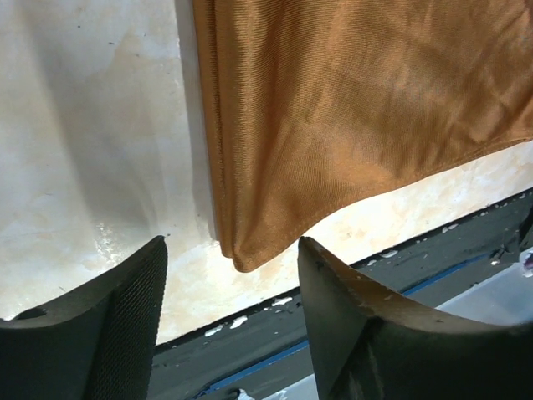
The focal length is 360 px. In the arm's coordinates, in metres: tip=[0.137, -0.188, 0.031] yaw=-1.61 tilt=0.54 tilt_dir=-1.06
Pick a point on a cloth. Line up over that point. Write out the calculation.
Cloth: pixel (366, 90)
Going straight down, the gripper lands at: (212, 218)
Error right in the picture ≈ 0.076 m
Error up in the picture ≈ 0.048 m
Picture right, in the arm's axes = (cos(yaw), sin(yaw)) = (cos(-1.61), sin(-1.61)) = (-0.039, -0.999)
Picture up, in the arm's axes = (-sin(yaw), cos(yaw)) = (0.999, -0.039)
Move = error right × picture right + error up × picture up = 0.076 × (-0.039, -0.999) + 0.048 × (0.999, -0.039) = (0.045, -0.078) m
Goal = tip + move = (0.137, -0.188) + (0.045, -0.078) = (0.182, -0.266) m
Length of the move = √(0.045² + (-0.078)²) = 0.090 m
Lined up before the move (within 0.02 m)? 0.090 ≥ 0.02, so no
